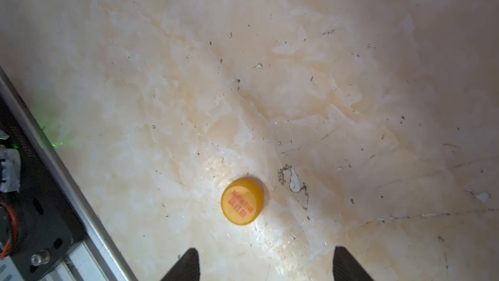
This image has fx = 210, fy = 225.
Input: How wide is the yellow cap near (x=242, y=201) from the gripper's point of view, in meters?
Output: About 0.032 m, judging by the image.
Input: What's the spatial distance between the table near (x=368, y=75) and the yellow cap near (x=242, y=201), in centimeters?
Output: About 11.8 cm.
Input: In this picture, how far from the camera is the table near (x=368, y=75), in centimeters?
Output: I'd say 14.0 cm.
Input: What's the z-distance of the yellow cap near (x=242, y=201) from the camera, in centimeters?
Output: Estimated at 14.4 cm.
